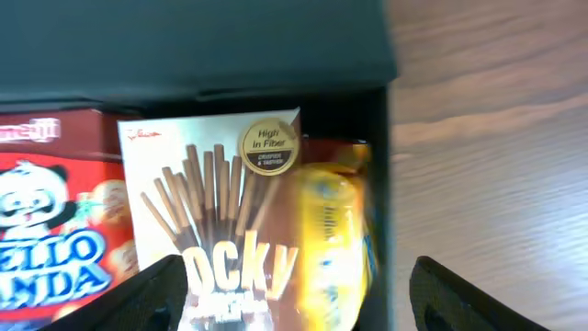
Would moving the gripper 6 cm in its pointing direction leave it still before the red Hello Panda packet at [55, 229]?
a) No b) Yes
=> a
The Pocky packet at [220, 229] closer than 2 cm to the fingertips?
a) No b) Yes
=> a
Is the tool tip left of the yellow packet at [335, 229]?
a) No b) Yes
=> b
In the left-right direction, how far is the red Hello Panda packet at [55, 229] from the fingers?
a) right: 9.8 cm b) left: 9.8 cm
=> b
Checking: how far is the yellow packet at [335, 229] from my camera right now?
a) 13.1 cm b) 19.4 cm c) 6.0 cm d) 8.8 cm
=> a
